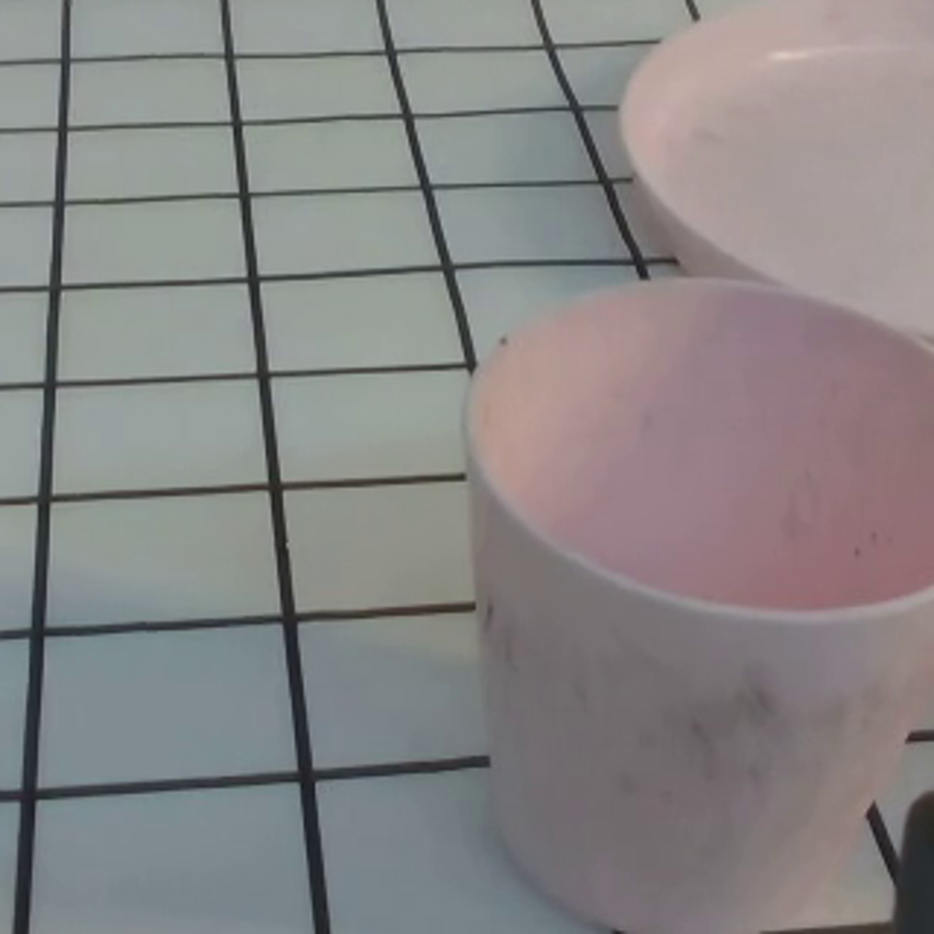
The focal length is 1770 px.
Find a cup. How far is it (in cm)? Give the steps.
Location: (748, 500)
Edge pixels: (534, 878), (818, 302)
Apparent span = sqrt((818 - 534)**2 + (878 - 302)**2) = 642 px
Physical span ~ 10.7 cm
Depth = focal length * physical span / apparent span = 1770 * 10.7 / 642 = 29.5 cm
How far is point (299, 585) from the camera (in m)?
0.365
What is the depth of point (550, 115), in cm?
51.9
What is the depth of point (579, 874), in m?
0.293
